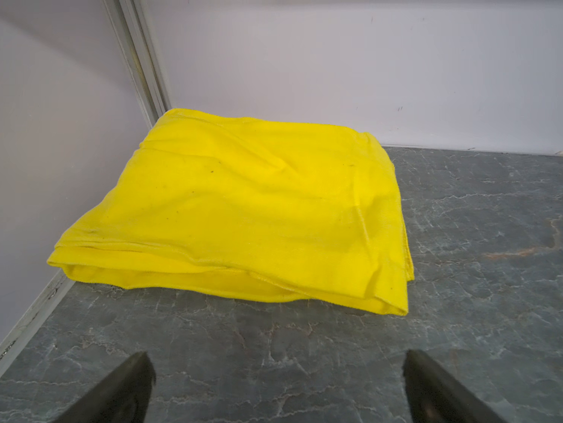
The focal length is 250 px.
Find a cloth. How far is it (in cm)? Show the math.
Pixel: (246, 208)
Opposite edges: (107, 194), (403, 223)
Size in pixels = √((403 - 107)² + (223 - 194)²) = 297 px
Real size ≈ 32.1 cm
Distance from the camera = focal length · real size / size in pixels = 250 · 32.1 / 297 = 27.0 cm
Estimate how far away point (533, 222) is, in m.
0.28
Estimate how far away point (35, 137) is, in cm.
28.1
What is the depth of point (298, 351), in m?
0.20
